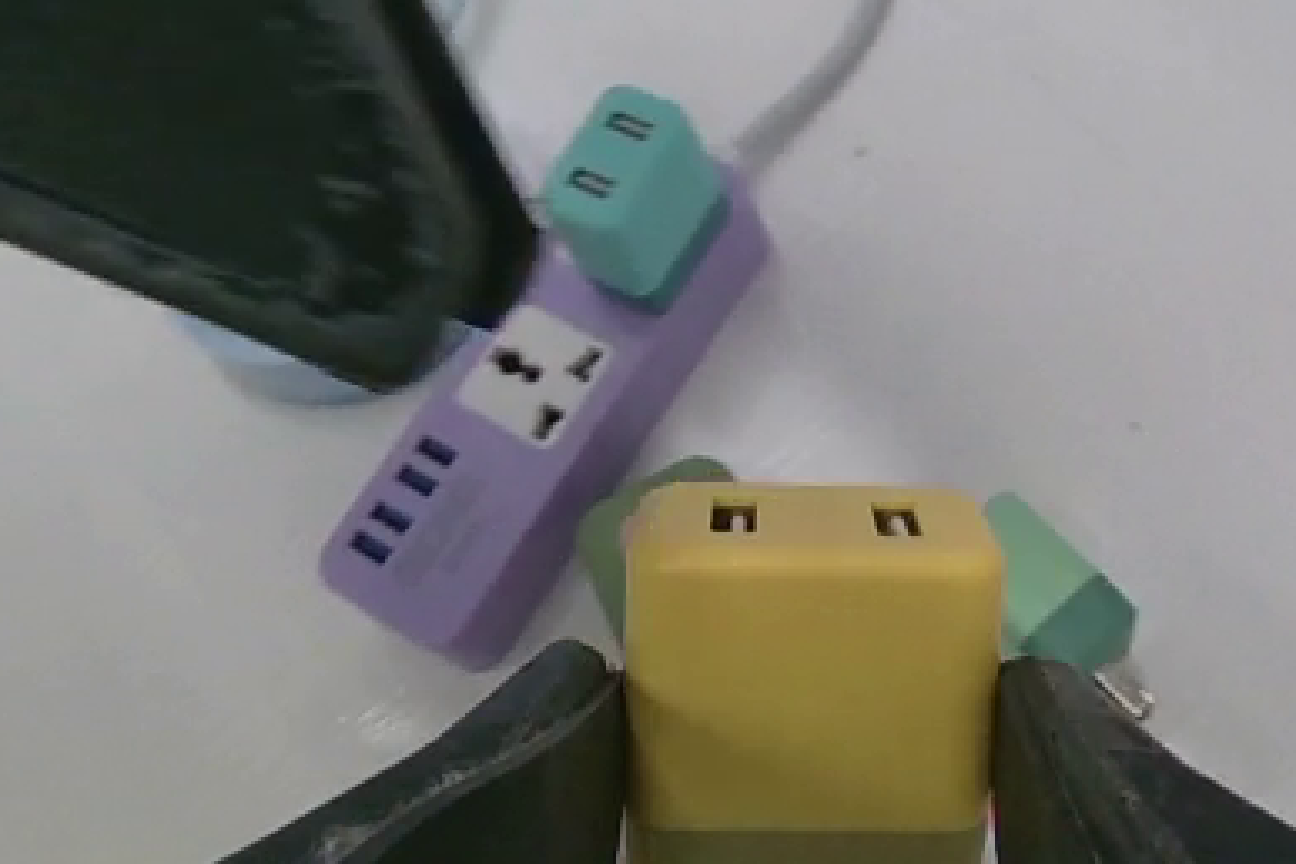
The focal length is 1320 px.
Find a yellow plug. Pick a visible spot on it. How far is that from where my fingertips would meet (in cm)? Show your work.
Where the fingertips would meet: pixel (809, 683), depth ≈ 14.9 cm
Yellow plug: pixel (808, 621), depth ≈ 13.3 cm
Forward = object depth - fingertip depth = 13.3 - 14.9 = -1.6 cm
Right of the fingertips ≈ 0.0 cm
Down from the fingertips ≈ -0.8 cm
Total distance = √(forward² + right² + down²) = √((-1.6)² + 0.0² + (-0.8)²) = 1.8 cm
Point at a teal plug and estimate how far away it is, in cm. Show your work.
Pixel: (634, 195)
Edges: (586, 273), (688, 120)
Apparent size = √((688 - 586)² + (273 - 120)²) = 184 px
True size ≈ 4.7 cm
Distance from the camera = focal length × true size / apparent size = 1320 × 4.7 / 184 = 33.7 cm
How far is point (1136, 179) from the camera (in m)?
0.387
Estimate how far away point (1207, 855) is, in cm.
8.7
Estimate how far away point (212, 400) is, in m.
0.411
